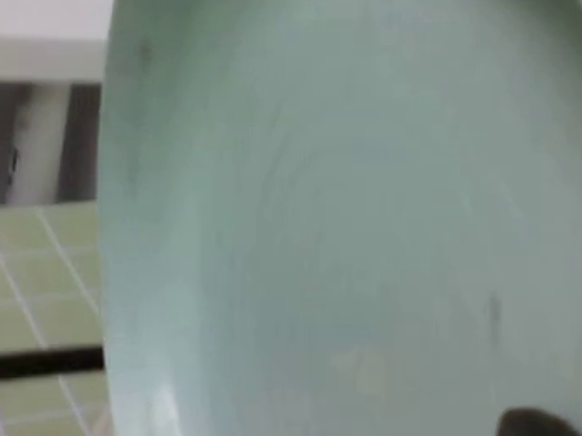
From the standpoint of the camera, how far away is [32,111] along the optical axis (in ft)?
2.512

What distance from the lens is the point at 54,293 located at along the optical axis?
585 millimetres

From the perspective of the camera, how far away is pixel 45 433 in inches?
19.12

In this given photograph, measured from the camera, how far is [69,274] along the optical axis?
60.6cm

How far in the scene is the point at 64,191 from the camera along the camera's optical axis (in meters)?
0.837

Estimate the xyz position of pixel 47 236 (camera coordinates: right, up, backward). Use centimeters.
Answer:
(-15.5, -1.2, -63.6)

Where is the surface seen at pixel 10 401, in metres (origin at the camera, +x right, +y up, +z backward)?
(-0.139, -0.092, -0.499)

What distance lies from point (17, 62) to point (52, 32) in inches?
1.51

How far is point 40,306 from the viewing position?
57.1 centimetres

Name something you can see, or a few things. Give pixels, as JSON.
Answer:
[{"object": "plate", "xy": [387, 209]}]

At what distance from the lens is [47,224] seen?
25.49 inches

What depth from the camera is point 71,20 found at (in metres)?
0.759
